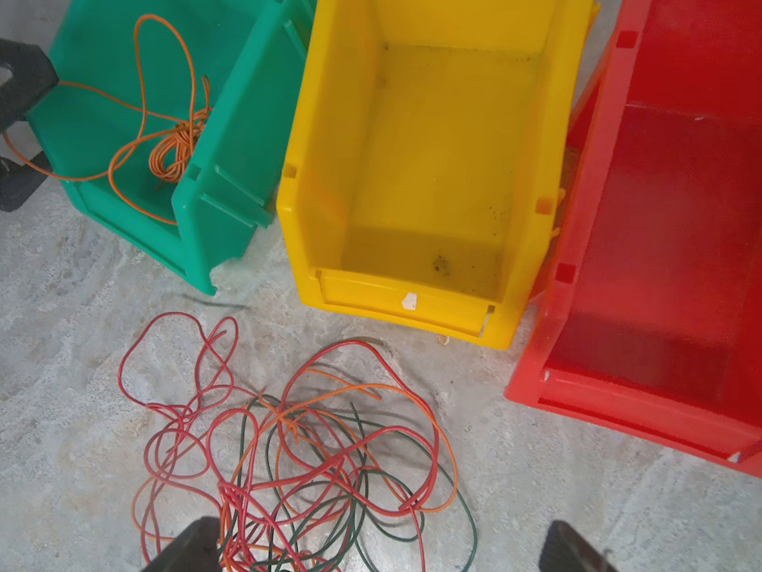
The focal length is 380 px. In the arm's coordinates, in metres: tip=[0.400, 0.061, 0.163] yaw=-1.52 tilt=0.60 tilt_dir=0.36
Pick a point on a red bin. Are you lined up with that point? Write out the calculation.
Red bin: pixel (739, 313)
Going straight down, the gripper lands at: (425, 429)
Error right in the image ≈ 0.173 m
Error up in the image ≈ 0.066 m
Image right, in the arm's axes = (cos(yaw), sin(yaw)) = (cos(-1.52), sin(-1.52)) = (0.051, -0.999)
Image up, in the arm's axes = (-sin(yaw), cos(yaw)) = (0.999, 0.051)
Move = error right * image right + error up * image up = 0.173 * (0.051, -0.999) + 0.066 * (0.999, 0.051) = (0.075, -0.169) m
New position = tip + move = (0.400, 0.061) + (0.075, -0.169) = (0.475, -0.108) m
Length of the move = sqrt(0.075^2 + (-0.169)^2) = 0.185 m
Lined up (within 0.02 m)? 0.185 >= 0.02, so no
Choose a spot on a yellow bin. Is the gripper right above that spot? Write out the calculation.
Yellow bin: pixel (420, 185)
Going straight down, the gripper lands at: (425, 429)
Error right in the image ≈ -0.002 m
Error up in the image ≈ 0.144 m
Image right, in the arm's axes = (cos(yaw), sin(yaw)) = (cos(-1.52), sin(-1.52)) = (0.051, -0.999)
Image up, in the arm's axes = (-sin(yaw), cos(yaw)) = (0.999, 0.051)
Move = error right * image right + error up * image up = -0.002 * (0.051, -0.999) + 0.144 * (0.999, 0.051) = (0.144, 0.009) m
New position = tip + move = (0.400, 0.061) + (0.144, 0.009) = (0.544, 0.070) m
Length of the move = sqrt(0.144^2 + 0.009^2) = 0.144 m
Lined up (within 0.02 m)? 0.144 >= 0.02, so no
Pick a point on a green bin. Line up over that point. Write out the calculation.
Green bin: pixel (239, 7)
Going straight down, the gripper lands at: (425, 429)
Error right in the image ≈ -0.126 m
Error up in the image ≈ 0.266 m
Image right, in the arm's axes = (cos(yaw), sin(yaw)) = (cos(-1.52), sin(-1.52)) = (0.051, -0.999)
Image up, in the arm's axes = (-sin(yaw), cos(yaw)) = (0.999, 0.051)
Move = error right * image right + error up * image up = -0.126 * (0.051, -0.999) + 0.266 * (0.999, 0.051) = (0.259, 0.139) m
New position = tip + move = (0.400, 0.061) + (0.259, 0.139) = (0.659, 0.200) m
Length of the move = sqrt(0.259^2 + 0.139^2) = 0.294 m
Lined up to begin with (within 0.02 m)? 0.294 >= 0.02, so no
